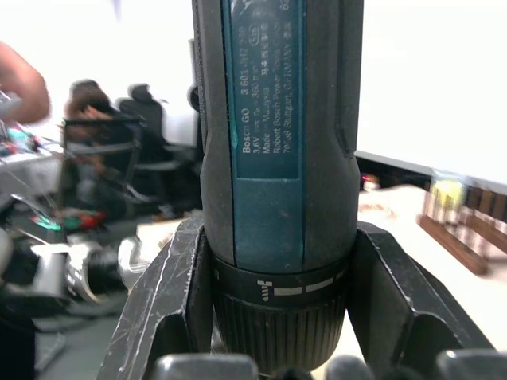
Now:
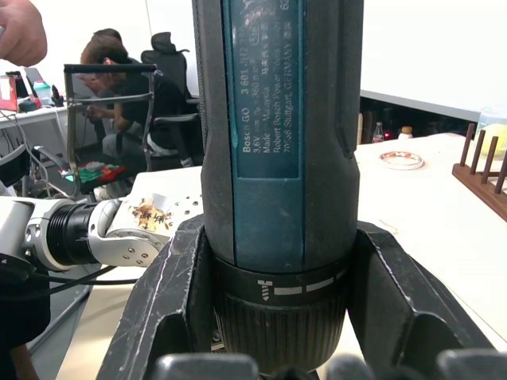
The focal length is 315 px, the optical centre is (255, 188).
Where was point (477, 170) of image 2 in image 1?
[437, 220]
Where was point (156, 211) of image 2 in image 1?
hidden
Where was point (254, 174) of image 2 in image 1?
moved
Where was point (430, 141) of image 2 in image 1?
[395, 194]
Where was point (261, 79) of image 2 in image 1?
moved
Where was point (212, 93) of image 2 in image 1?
on the gripper
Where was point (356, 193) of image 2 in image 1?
on the gripper
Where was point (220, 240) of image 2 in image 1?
on the gripper
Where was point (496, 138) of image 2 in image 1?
[448, 195]
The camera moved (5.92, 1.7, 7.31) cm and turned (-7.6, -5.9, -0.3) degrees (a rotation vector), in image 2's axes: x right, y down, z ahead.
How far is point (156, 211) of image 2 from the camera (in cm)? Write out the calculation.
Match in image 1: hidden, so can't triangulate
Depth ≈ 26.5 cm
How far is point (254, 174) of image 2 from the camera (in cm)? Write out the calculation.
Match in image 1: it moved, so can't triangulate
Depth ≈ 6.4 cm
